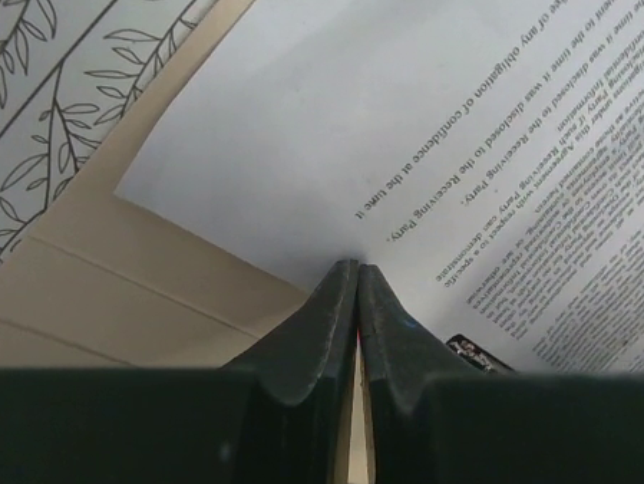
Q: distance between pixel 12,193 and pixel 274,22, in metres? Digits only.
0.060
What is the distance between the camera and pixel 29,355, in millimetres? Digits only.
132
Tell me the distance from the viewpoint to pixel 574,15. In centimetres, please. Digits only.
13.3
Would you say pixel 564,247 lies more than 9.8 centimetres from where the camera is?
Yes
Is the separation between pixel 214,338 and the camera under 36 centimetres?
Yes
